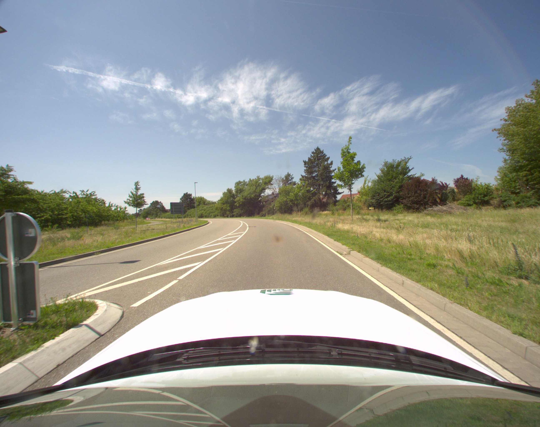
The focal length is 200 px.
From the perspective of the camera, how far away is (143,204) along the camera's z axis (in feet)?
77.3

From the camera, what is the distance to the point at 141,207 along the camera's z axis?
23.2 metres

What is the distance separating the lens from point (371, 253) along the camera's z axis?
19.9 feet

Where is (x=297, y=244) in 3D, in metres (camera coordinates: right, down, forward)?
(1.05, 1.43, 8.96)

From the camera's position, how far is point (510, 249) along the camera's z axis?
4.05 metres

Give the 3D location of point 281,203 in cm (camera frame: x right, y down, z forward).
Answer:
(169, -195, 4530)

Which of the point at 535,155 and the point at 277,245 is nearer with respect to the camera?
the point at 277,245

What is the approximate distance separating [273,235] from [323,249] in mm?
5139

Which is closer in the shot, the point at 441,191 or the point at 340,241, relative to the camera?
the point at 340,241

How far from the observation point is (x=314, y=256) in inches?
261

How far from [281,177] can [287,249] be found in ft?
152

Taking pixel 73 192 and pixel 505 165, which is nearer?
pixel 505 165

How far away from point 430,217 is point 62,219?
50.2 metres

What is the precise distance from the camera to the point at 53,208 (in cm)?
3080

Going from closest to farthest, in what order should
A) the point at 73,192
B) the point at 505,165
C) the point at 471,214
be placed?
the point at 471,214 → the point at 505,165 → the point at 73,192

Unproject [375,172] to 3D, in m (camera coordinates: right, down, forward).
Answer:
(17.28, -6.61, 34.24)

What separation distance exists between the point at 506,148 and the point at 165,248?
32.1 m

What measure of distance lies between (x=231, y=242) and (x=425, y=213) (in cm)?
1643

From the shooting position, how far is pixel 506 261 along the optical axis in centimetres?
416

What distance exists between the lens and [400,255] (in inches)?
227

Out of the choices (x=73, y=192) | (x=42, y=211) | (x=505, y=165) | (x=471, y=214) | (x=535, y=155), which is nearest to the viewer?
(x=471, y=214)

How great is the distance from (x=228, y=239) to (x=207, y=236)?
302cm

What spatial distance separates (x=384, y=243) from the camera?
25.6ft
